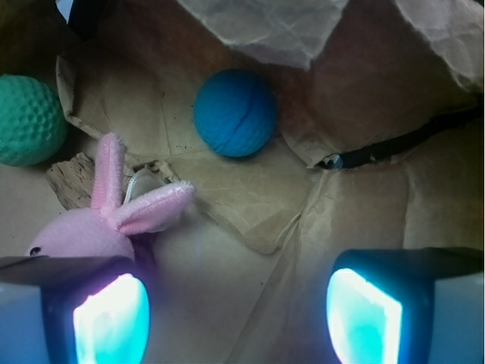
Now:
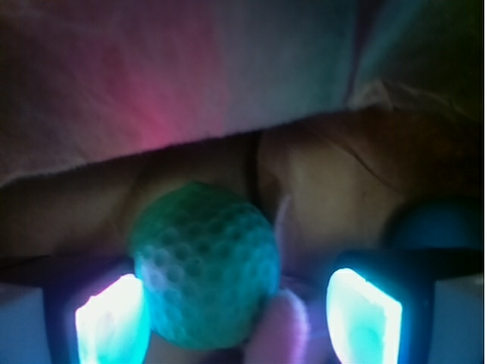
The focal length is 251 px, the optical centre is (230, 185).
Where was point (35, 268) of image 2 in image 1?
on the gripper
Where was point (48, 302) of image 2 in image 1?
on the gripper
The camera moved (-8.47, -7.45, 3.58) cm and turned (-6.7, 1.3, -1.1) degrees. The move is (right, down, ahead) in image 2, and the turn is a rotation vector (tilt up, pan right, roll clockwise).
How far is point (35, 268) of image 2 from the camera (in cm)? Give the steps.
In image 1: it moves with the camera, so can't triangulate
Depth: about 5.3 cm
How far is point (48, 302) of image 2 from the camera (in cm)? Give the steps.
In image 1: it moves with the camera, so can't triangulate
Depth: about 4.4 cm
